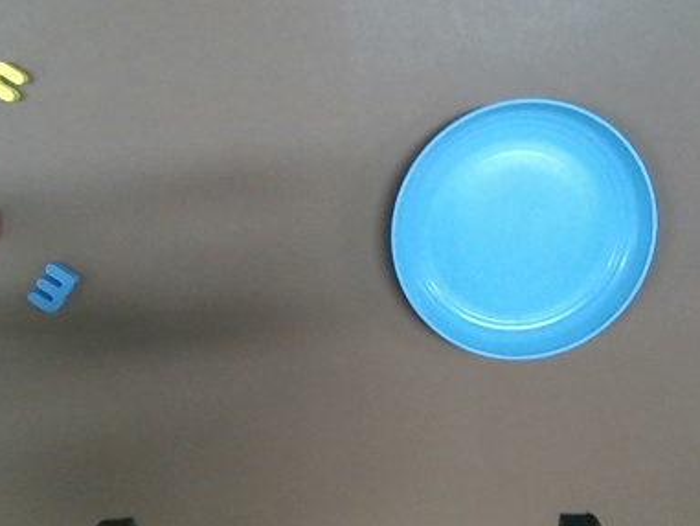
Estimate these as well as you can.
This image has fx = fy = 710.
I'd like the distance from the camera to pixel (193, 182). Tell me briefly.
=> Maybe 53.8 cm.
How far off is pixel (191, 267) from whoever took this picture? Tell me briefly.
=> I'd say 55.6 cm.
Give me the depth of pixel (669, 238). Tell me briefly.
=> Approximately 53.7 cm.
